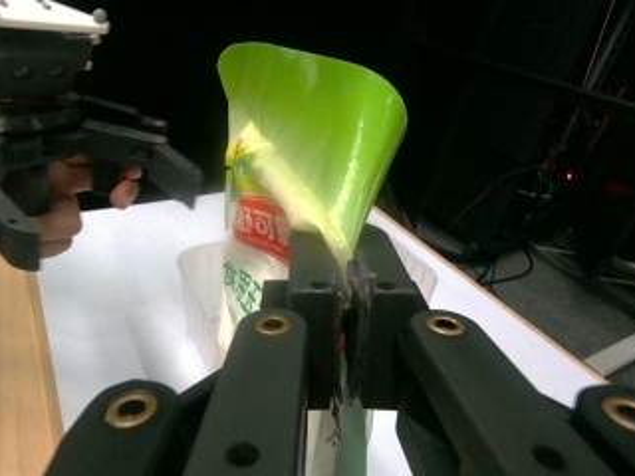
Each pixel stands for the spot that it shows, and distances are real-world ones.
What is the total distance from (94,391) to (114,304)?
0.367 ft

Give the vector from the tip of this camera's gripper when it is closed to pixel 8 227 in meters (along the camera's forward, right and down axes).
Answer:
(0.049, -0.124, -0.013)

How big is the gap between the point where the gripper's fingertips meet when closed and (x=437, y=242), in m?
1.868

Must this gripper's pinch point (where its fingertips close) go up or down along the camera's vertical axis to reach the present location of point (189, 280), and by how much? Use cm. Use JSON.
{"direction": "down", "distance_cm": 3.0}

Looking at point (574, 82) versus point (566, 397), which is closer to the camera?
point (566, 397)

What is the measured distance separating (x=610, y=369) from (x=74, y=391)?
62.38 inches

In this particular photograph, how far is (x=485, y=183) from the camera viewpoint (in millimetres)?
1714

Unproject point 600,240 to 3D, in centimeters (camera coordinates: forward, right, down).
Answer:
(196.8, 124.1, 1.3)

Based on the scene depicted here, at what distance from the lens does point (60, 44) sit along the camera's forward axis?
0.731 ft

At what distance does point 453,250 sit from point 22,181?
182.1 centimetres

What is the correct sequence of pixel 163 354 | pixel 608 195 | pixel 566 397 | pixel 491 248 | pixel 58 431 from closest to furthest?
1. pixel 58 431
2. pixel 163 354
3. pixel 566 397
4. pixel 491 248
5. pixel 608 195

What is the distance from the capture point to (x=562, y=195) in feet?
6.442

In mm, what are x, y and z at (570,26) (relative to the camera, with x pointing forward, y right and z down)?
(1382, 783, -657)

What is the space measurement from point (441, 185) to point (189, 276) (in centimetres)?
157.9

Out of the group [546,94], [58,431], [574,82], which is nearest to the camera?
[58,431]

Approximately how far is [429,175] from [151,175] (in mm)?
1690

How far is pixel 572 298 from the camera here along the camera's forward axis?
5.795 ft

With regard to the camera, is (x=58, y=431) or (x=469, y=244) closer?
(x=58, y=431)

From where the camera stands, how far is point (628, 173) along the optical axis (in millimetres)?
1947

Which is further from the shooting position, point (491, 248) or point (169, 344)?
point (491, 248)

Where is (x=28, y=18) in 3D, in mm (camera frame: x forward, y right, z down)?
(200, -141, -107)

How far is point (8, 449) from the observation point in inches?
12.69

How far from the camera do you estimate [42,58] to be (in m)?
0.217

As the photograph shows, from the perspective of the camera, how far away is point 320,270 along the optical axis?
0.085 meters

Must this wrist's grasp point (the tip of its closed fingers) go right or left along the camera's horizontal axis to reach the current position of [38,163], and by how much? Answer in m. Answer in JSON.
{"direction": "left", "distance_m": 0.157}

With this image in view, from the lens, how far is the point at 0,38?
20.1 cm

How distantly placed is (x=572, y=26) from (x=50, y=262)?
1.572 m
